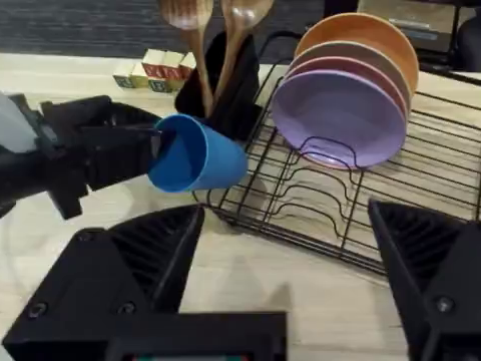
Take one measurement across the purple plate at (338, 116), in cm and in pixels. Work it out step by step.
Physical size ≈ 17.2 cm
Edges: (273, 97), (403, 140)
Size in pixels = √((403 − 273)² + (140 − 97)²) = 137 px
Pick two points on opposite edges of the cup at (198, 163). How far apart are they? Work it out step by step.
Physical size ≈ 6.3 cm
Edges: (195, 190), (204, 125)
Size in pixels = √((204 − 195)² + (190 − 125)²) = 66 px
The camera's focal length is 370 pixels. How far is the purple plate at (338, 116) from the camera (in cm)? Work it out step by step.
Distance = focal length × physical size / size in pixels = 370 × 17.2 / 137 = 46.5 cm
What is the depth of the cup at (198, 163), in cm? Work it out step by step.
Distance = focal length × physical size / size in pixels = 370 × 6.3 / 66 = 35.3 cm
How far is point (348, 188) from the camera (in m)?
0.533
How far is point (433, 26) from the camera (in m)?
1.467
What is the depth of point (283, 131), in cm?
52.3
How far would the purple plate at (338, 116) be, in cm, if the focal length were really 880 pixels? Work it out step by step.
Distance = focal length × physical size / size in pixels = 880 × 17.2 / 137 = 110.5 cm
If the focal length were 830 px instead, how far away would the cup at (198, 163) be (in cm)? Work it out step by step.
Distance = focal length × physical size / size in pixels = 830 × 6.3 / 66 = 79.2 cm
